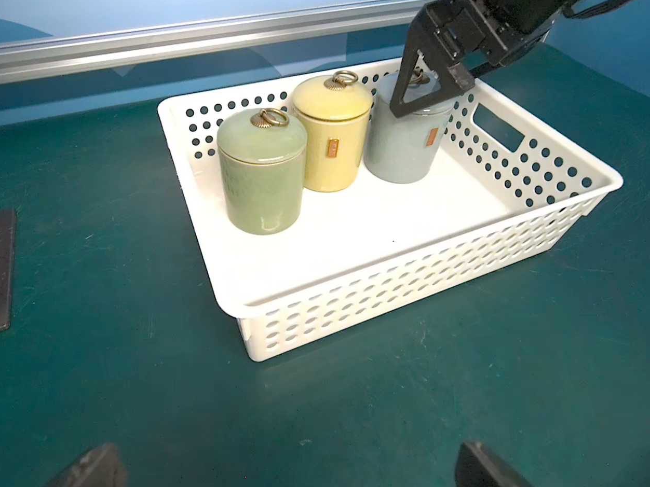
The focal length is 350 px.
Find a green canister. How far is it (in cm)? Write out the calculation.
Location: (260, 138)
Opposite edges: (221, 171), (304, 171)
Span in the image = 304 - 221 = 83 px
Actual span ~ 7.2 cm
Depth = focal length * actual span / span in the image = 350 * 7.2 / 83 = 30.4 cm
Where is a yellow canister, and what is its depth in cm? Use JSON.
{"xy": [333, 101], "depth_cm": 32.2}
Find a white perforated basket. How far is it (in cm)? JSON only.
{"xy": [381, 242], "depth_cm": 33.5}
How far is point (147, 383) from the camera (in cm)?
25.1
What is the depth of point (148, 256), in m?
0.32
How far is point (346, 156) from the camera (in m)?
0.35
